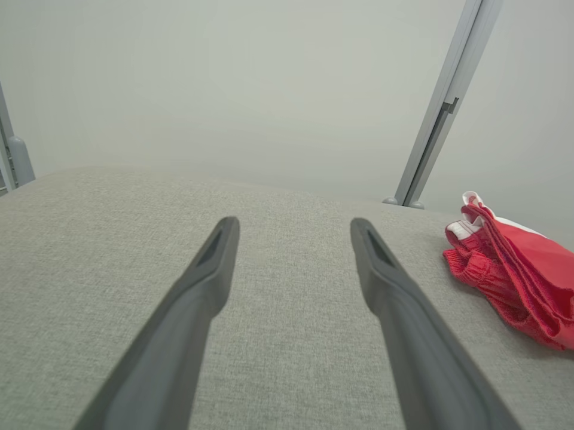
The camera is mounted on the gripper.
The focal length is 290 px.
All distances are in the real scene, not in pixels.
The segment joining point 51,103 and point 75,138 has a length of 9.3 centimeters.
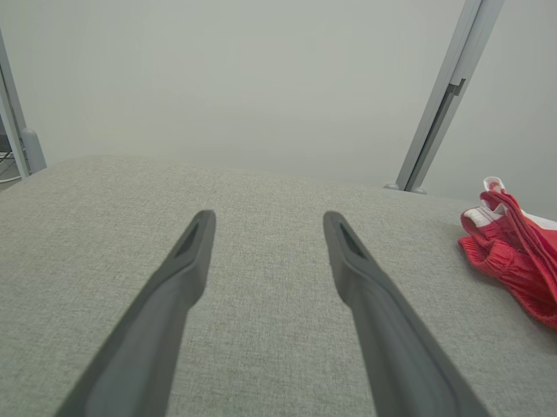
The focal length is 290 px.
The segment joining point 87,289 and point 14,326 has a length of 4.6 centimeters.
